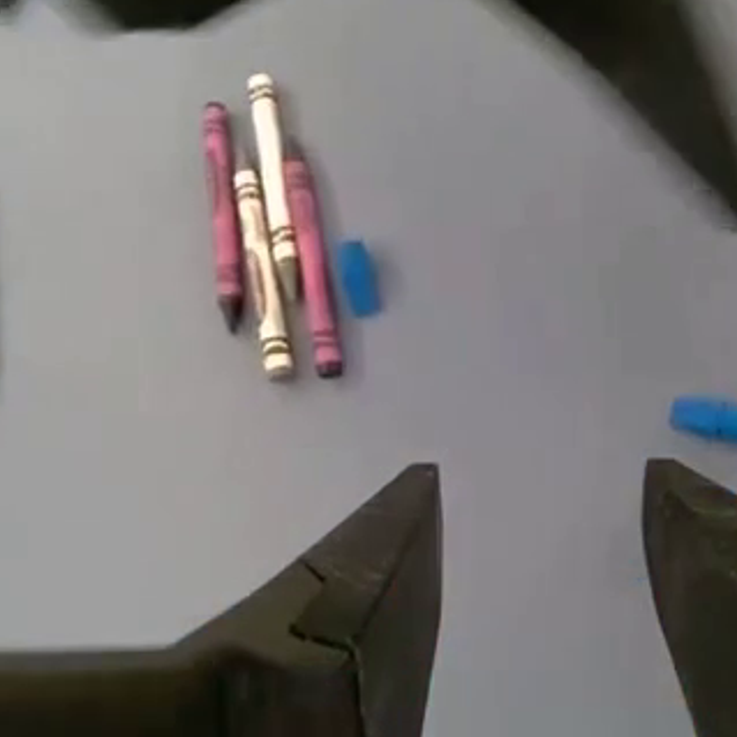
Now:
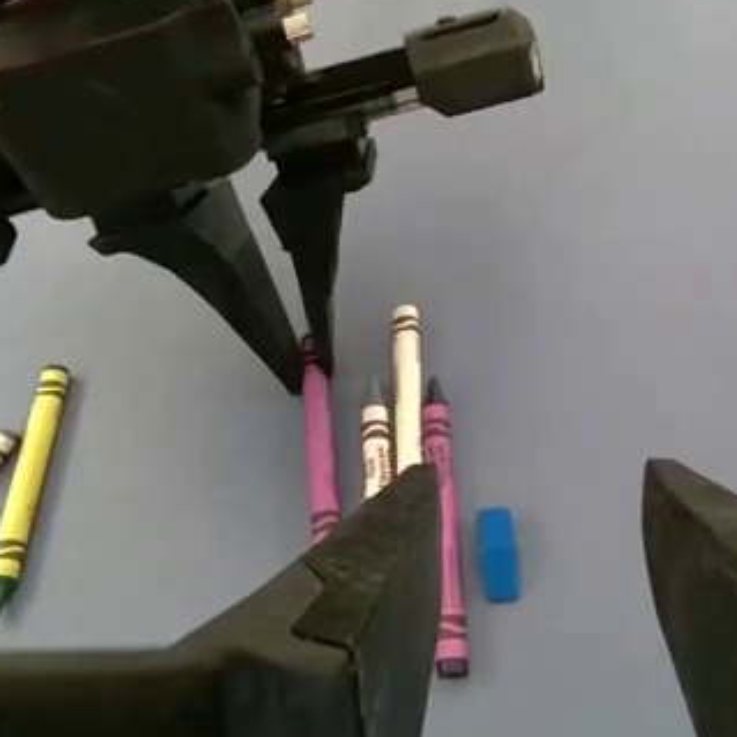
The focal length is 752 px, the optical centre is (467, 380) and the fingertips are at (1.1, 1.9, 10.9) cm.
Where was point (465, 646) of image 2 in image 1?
[338, 351]
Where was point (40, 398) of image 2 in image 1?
out of view
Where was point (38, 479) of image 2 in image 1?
out of view
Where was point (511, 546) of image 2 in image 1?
[368, 269]
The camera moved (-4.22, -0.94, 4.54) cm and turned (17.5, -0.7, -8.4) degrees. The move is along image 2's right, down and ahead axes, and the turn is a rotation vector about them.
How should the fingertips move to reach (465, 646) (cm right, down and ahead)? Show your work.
Same point in image 1: (338, 351)
Lens distortion: small
Without the rotation = (338, 351) rotated by (-17.5, 0.7, 8.4) degrees = (332, 566)
Shift in x = 332 − 465 = -133 px
Pixels from centre = 332 − 467 = -135 px
Depth = (focal length × move right − pixels from centre × move ahead) / shift = (752 × (-4.22) − (-135) × 4.54) / (-133) = (-3173.44 − (-612.9)) / (-133) = -2560.54 / (-133) = 19.3 cm
Right of the camera = (x − centre x) × depth / focal length = (465 − 467) × 19.3 / 752 = -0.1 cm
Down from the camera = (y − centre y) × depth / focal length = (646 − 380) × 19.3 / 752 = 6.8 cm
From the fingertips = (right, down, depth) − fingertips = (-0.1, 6.8, 19.3) − (1.1, 1.9, 10.9) = (-1.2, 4.9, 8.4) cm
Between the fingers? no
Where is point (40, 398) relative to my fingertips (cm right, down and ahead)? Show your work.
Same point in image 1: out of view, so can't triangulate
Estimated depth ≈ 26.2 cm
Right of the camera = (x − centre x) × depth / focal length = (40 − 467) × 26.2 / 752 = -14.9 cm
Down from the camera = (y − centre y) × depth / focal length = (398 − 380) × 26.2 / 752 = 0.6 cm
From the fingertips = (right, down, depth) − fingertips = (-14.9, 0.6, 26.2) − (1.1, 1.9, 10.9) = (-16.0, -1.3, 15.3) cm
Between the fingers? no
